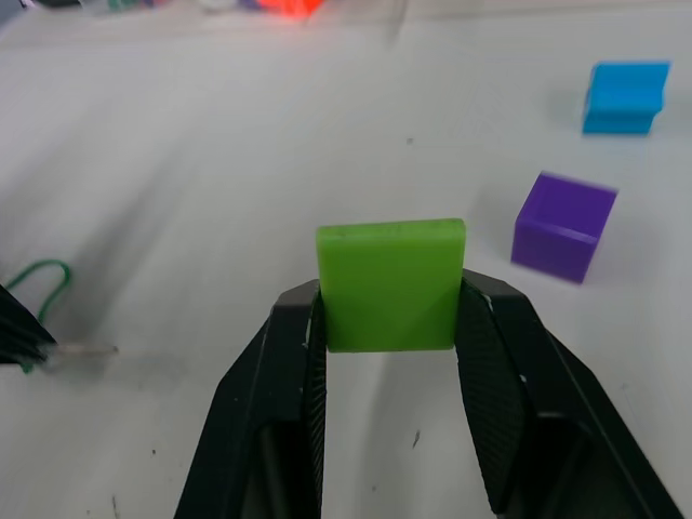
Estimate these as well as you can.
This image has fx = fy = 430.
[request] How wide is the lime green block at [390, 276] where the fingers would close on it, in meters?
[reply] Around 0.028 m, I'd say.
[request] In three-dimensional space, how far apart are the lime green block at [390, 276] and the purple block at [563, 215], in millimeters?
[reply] Around 106 mm.
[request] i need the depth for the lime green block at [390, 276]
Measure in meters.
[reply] Looks like 0.085 m.
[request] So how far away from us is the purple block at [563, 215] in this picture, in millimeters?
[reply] About 159 mm from the camera.
